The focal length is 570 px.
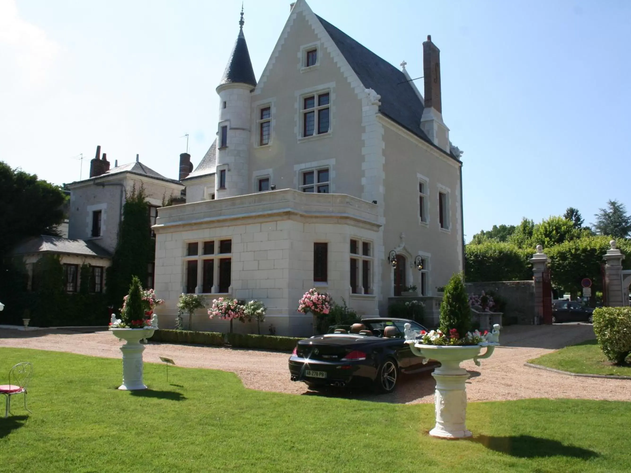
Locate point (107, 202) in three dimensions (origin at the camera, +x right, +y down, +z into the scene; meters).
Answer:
(-12.34, -2.03, 33.98)

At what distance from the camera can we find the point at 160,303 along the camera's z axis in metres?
23.9

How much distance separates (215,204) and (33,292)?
12.9 meters

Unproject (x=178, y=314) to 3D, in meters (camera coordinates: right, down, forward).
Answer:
(-5.51, 3.14, 23.09)

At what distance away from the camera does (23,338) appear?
22.8 m

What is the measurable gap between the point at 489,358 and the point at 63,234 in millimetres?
33586

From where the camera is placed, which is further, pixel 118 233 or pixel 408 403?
pixel 118 233

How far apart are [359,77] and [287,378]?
16.8 meters

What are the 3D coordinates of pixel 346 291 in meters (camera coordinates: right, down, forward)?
(1.17, 2.04, 21.37)

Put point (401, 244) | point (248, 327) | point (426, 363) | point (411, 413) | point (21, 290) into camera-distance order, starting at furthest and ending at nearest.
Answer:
point (21, 290) > point (401, 244) > point (248, 327) > point (426, 363) > point (411, 413)

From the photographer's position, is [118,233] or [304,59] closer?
[304,59]

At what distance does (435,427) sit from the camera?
23.7 ft

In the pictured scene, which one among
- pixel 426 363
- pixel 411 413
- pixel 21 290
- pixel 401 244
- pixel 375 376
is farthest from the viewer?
pixel 21 290

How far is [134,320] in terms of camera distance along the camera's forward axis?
10.9m

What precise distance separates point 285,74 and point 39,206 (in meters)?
16.9

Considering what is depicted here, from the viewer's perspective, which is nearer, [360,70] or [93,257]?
[360,70]

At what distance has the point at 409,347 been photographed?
1116 centimetres

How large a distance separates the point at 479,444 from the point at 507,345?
13.9 meters

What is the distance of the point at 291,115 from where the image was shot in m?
27.1

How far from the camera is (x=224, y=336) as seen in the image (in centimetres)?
1979

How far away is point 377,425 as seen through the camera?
24.8 feet

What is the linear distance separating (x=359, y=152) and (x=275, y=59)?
7.05 m

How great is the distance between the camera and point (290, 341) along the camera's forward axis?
59.1ft
